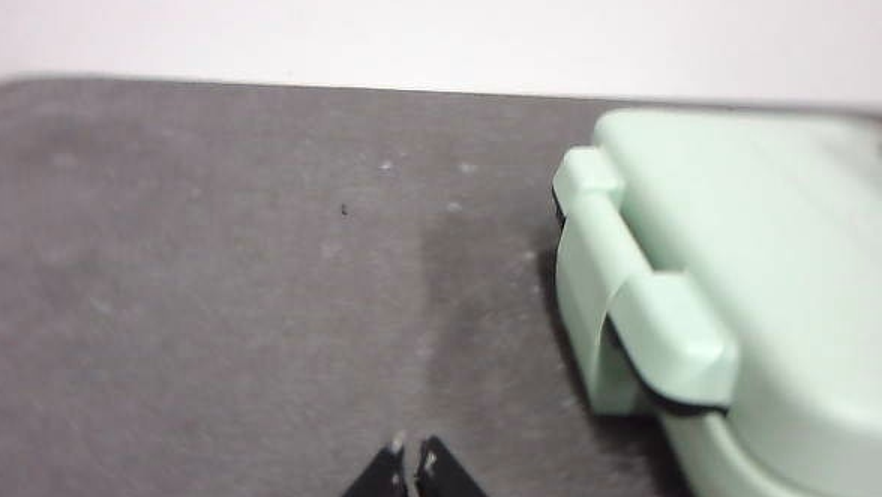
distance from fingertips to the lid:
8.7 inches
